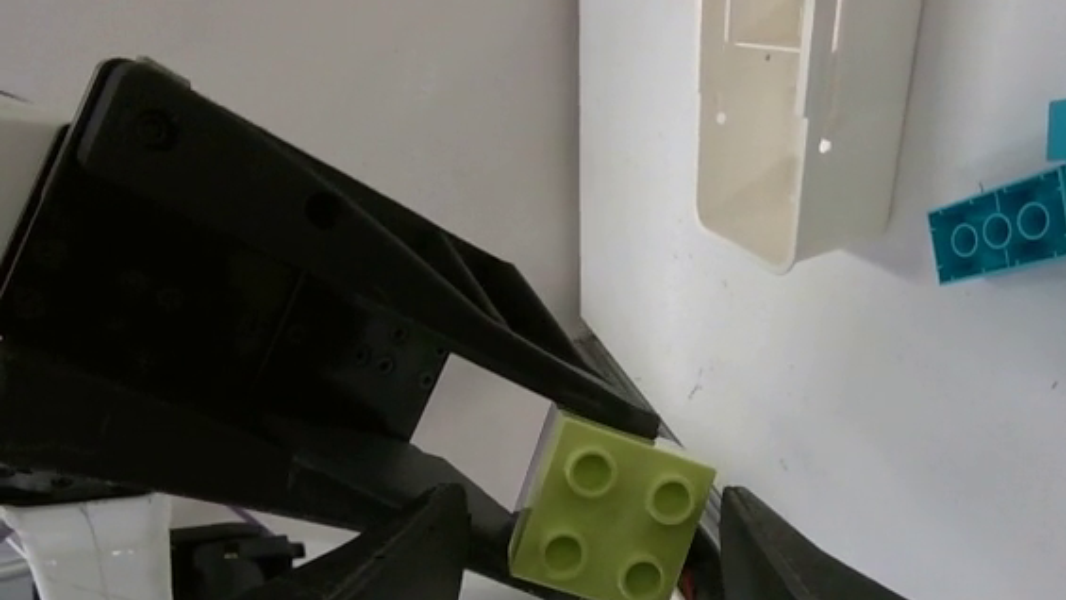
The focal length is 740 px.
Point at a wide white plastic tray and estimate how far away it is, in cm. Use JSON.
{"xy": [806, 34], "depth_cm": 29.5}
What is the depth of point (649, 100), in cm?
57.2
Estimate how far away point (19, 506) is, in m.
0.271
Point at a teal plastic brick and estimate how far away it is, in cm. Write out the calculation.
Location: (1053, 214)
Edge pixels: (1013, 184), (1030, 263)
Apparent span = √((1030 − 1013)² + (263 − 184)²) = 81 px
Physical span ≈ 3.0 cm
Distance from the camera = focal length × physical span ÷ apparent span = 740 × 3.0 ÷ 81 = 27.4 cm
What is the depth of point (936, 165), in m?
0.325
